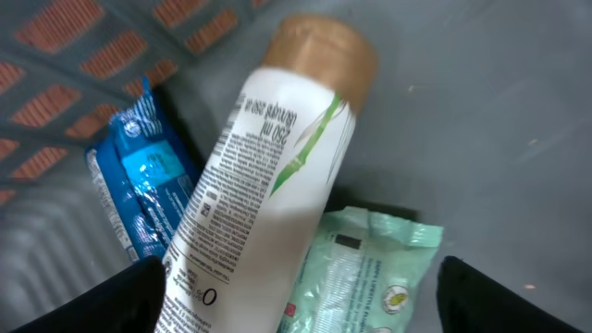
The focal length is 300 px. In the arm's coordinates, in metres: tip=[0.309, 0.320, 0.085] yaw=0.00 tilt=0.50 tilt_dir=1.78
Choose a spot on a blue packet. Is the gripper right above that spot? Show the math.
Blue packet: pixel (161, 170)
Going straight down, the gripper lands at: (299, 262)
Error right in the picture ≈ -0.066 m
Error up in the picture ≈ 0.033 m
Picture right, in the arm's axes = (cos(yaw), sin(yaw)) = (cos(0.00), sin(0.00)) = (1.000, 0.000)
Picture up, in the arm's axes = (-sin(yaw), cos(yaw)) = (0.000, 1.000)
Move = error right · picture right + error up · picture up = -0.066 · (1.000, 0.000) + 0.033 · (0.000, 1.000) = (-0.066, 0.033) m
Target = tip + move = (0.309, 0.320) + (-0.066, 0.033) = (0.243, 0.353) m
Length of the move = √((-0.066)² + 0.033²) = 0.074 m
Lined up (within 0.02 m)? 0.074 ≥ 0.02, so no
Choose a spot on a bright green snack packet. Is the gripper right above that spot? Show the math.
Bright green snack packet: pixel (373, 250)
Going straight down, the gripper lands at: (299, 262)
Error right in the picture ≈ 0.030 m
Error up in the picture ≈ -0.001 m
Picture right, in the arm's axes = (cos(yaw), sin(yaw)) = (cos(0.00), sin(0.00)) = (1.000, 0.000)
Picture up, in the arm's axes = (-sin(yaw), cos(yaw)) = (0.000, 1.000)
Move = error right · picture right + error up · picture up = 0.030 · (1.000, 0.000) + (-0.001) · (0.000, 1.000) = (0.030, -0.001) m
Target = tip + move = (0.309, 0.320) + (0.030, -0.001) = (0.339, 0.319) m
Length of the move = √(0.030² + (-0.001)²) = 0.030 m
Lined up (within 0.02 m)? 0.030 ≥ 0.02, so no
